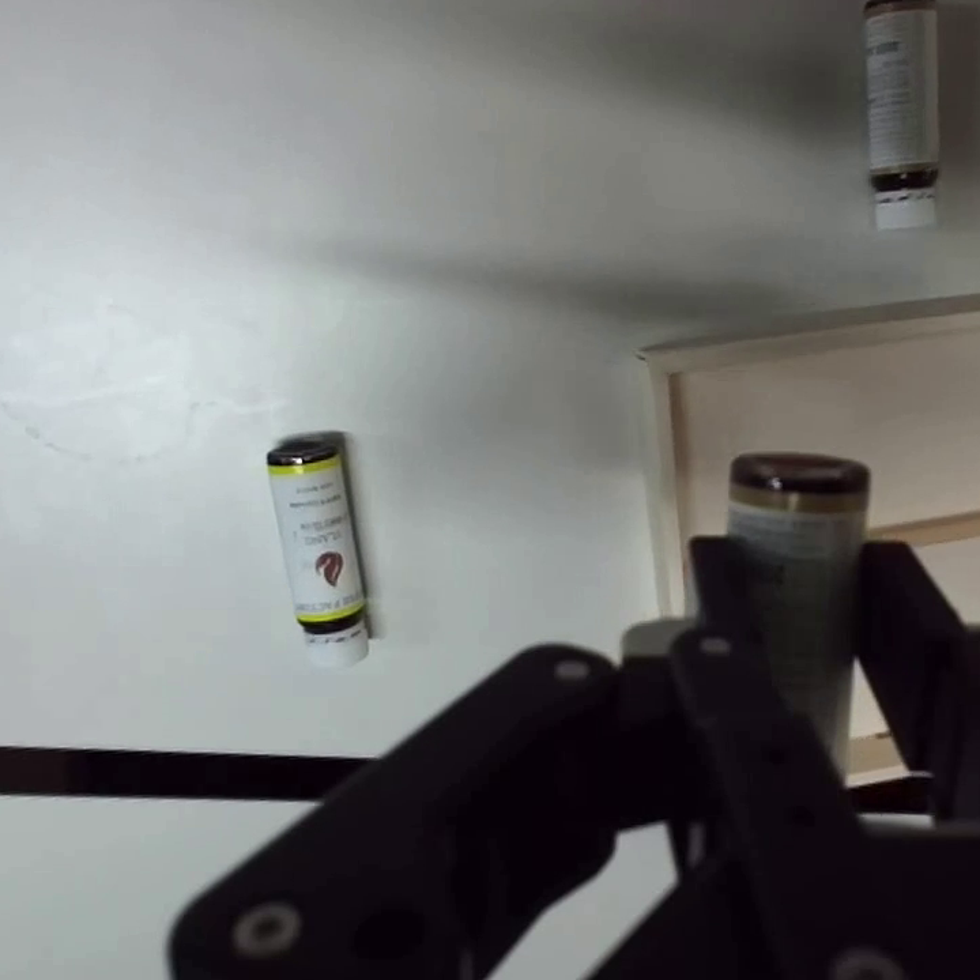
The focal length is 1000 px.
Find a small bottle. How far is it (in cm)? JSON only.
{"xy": [795, 626], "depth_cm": 16.2}
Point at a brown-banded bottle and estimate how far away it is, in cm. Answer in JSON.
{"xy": [903, 102], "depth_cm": 35.0}
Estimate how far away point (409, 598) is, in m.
0.375
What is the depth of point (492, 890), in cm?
10.2
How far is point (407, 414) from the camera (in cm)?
35.8
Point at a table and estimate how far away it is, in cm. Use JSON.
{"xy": [87, 300], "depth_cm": 32.8}
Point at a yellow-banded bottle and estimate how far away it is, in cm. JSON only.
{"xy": [317, 543], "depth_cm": 34.3}
